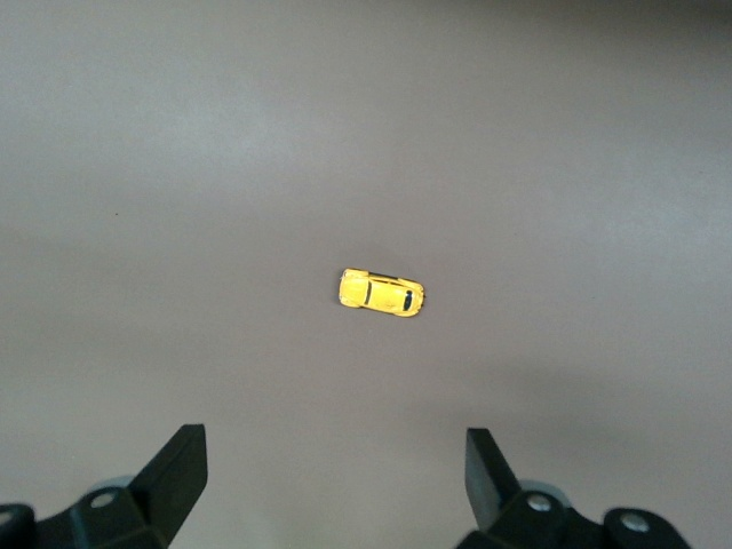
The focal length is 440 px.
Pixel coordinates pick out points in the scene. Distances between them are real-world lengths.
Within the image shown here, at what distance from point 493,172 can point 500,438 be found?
34.8 cm

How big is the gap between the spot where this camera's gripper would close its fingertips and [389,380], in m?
0.432

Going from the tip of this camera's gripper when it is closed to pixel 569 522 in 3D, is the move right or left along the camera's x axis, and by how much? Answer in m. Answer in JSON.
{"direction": "right", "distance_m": 0.057}

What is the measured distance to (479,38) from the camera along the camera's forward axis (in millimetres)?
532

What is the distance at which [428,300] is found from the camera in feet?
1.879

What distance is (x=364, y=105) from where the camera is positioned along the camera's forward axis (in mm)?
550

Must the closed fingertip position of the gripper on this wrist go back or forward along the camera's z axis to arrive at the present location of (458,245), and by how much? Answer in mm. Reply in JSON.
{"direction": "forward", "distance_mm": 399}

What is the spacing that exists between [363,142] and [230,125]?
171 millimetres

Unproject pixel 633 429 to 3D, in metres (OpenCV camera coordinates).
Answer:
(0.346, 0.201, 0.574)

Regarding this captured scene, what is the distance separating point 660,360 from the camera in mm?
563

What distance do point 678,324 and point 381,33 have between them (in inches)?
20.51

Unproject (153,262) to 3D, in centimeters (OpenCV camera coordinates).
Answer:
(-28.7, -1.8, 58.7)

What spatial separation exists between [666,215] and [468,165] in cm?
25.3

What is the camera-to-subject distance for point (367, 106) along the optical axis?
549mm

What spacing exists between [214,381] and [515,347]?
404mm

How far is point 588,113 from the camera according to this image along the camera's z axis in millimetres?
535

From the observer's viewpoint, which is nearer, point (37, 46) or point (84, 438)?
point (37, 46)

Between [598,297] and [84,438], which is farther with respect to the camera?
[84,438]

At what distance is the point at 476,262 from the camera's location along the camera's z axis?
56.4 cm

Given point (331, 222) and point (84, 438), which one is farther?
point (84, 438)

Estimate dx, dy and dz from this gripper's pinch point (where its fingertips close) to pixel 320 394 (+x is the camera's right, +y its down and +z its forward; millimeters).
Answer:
(-54, 99, 431)

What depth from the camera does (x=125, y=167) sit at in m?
0.575

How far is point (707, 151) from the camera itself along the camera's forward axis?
53.2 centimetres

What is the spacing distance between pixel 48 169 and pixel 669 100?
2.599 feet

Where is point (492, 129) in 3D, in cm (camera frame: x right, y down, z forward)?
(15.2, -18.1, 54.4)
